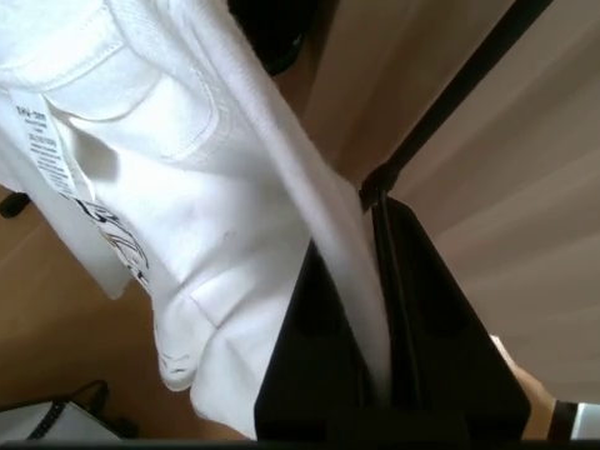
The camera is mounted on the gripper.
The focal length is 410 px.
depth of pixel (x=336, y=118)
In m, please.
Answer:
0.965 m
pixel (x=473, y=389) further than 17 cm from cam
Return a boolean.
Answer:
False
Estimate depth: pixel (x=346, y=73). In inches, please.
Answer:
32.3 in
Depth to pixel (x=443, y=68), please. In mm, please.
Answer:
648 mm
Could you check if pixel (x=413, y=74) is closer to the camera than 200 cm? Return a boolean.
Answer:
True
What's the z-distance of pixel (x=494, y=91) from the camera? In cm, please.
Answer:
63.5 cm
